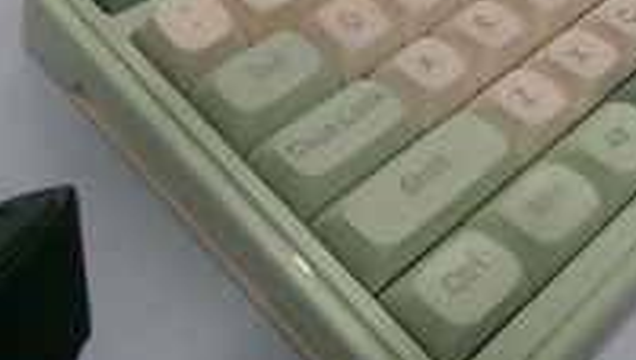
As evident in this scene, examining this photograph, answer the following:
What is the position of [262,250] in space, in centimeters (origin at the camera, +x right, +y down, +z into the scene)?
(-1.0, 1.3, 12.7)

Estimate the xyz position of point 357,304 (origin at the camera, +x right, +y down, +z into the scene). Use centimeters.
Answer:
(0.7, 2.2, 12.1)

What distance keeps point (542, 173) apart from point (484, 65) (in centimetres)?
2.9

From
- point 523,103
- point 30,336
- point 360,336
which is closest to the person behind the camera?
point 30,336

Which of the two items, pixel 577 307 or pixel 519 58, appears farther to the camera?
pixel 519 58

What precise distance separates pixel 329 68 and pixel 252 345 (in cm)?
5.9

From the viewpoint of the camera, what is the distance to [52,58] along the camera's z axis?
16.7cm

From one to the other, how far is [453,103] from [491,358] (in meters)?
0.053

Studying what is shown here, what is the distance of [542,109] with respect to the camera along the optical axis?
14.0cm

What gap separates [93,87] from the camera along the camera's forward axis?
15.5 cm

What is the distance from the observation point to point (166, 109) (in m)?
0.139

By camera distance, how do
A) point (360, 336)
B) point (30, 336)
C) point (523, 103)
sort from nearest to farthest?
1. point (30, 336)
2. point (360, 336)
3. point (523, 103)

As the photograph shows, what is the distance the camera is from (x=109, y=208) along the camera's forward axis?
15.7 centimetres

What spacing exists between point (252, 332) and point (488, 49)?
0.078 metres

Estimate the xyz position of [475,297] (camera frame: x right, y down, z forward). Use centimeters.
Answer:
(2.7, 2.0, 11.8)

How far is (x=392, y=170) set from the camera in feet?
0.429

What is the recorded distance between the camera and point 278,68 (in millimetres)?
141

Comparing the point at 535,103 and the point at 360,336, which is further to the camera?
the point at 535,103

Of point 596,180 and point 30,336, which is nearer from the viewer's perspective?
point 30,336

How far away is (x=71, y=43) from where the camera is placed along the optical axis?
0.493ft

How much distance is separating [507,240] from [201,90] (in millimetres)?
66

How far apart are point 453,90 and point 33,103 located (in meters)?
0.104

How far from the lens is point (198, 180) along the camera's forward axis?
0.134 metres
